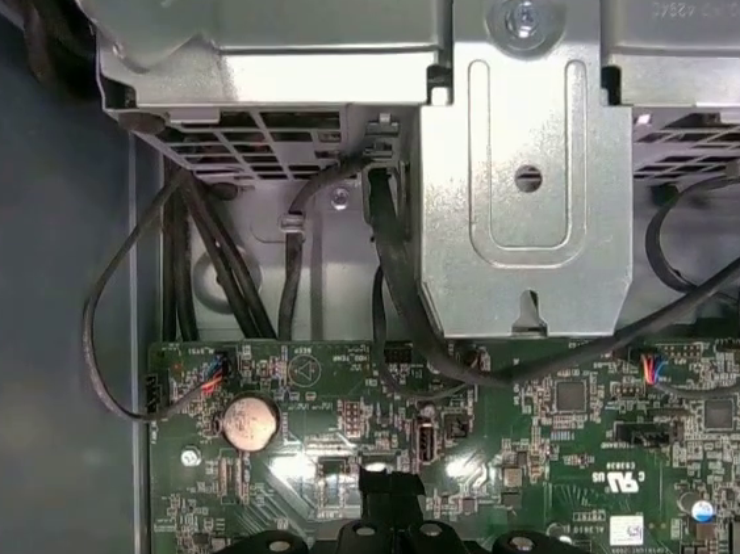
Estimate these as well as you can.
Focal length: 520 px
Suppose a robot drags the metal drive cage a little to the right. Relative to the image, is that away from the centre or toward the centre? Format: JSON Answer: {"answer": "away from the centre"}
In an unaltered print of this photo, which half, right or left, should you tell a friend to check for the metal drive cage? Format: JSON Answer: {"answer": "right"}
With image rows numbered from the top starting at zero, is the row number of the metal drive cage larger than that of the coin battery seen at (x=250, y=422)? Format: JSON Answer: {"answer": "no"}
